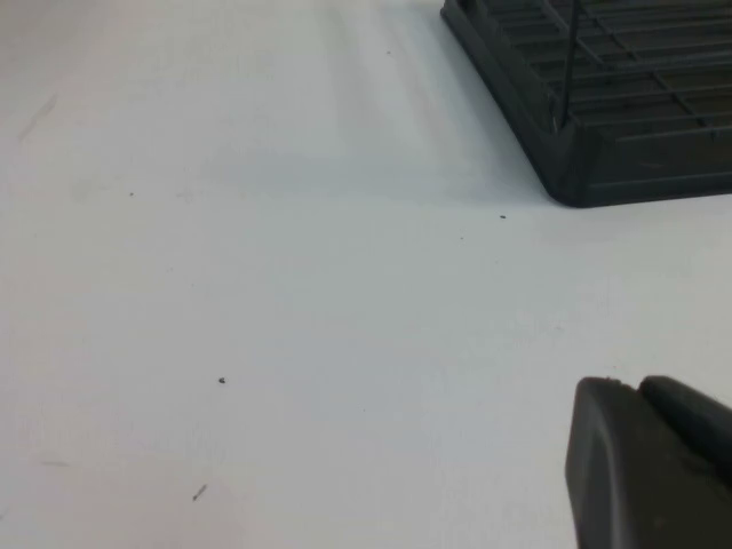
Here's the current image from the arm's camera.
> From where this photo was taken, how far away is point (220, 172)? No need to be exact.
around 17 in
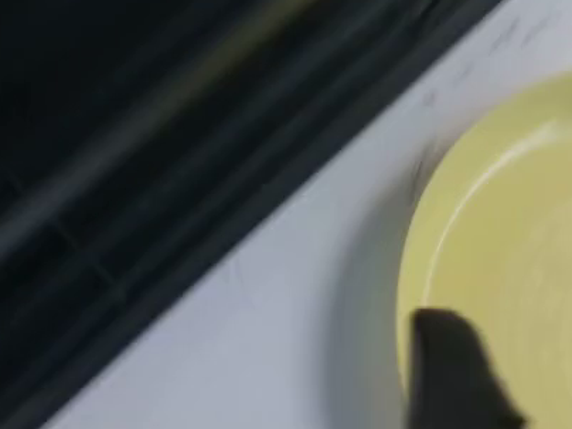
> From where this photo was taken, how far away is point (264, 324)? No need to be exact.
around 11 in
